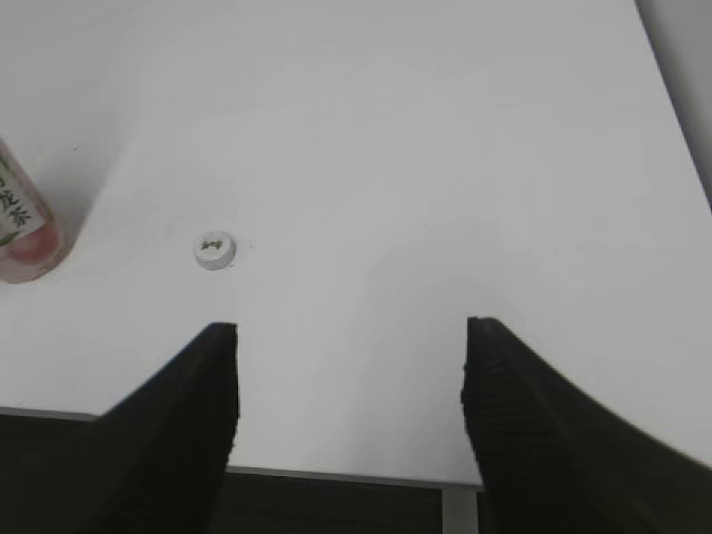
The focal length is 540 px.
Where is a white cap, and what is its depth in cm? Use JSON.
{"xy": [216, 249], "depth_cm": 40.0}
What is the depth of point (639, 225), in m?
0.41
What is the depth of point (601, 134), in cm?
47.0
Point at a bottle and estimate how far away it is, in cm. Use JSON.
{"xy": [33, 239], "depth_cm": 37.5}
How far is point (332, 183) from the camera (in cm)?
44.3
